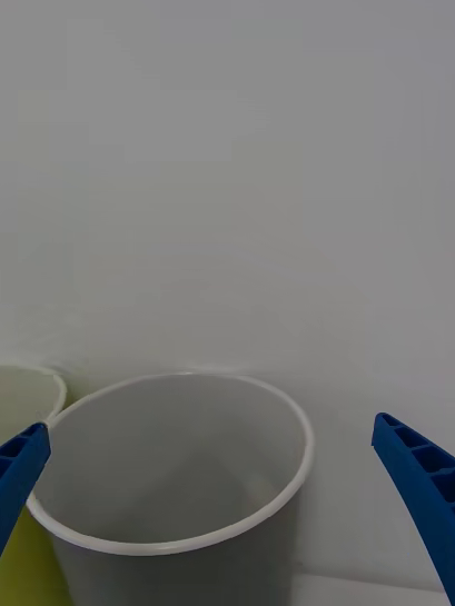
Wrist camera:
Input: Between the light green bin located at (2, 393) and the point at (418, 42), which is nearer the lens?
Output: The point at (418, 42), by the look of it.
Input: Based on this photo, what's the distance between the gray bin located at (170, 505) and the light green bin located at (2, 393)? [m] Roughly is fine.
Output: Just about 0.21 m.
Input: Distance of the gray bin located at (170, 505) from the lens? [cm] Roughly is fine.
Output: That's 41 cm.
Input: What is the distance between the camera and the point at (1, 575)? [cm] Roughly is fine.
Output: I'd say 34 cm.
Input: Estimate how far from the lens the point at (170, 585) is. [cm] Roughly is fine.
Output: Roughly 24 cm from the viewpoint.
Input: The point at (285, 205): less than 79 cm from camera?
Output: Yes
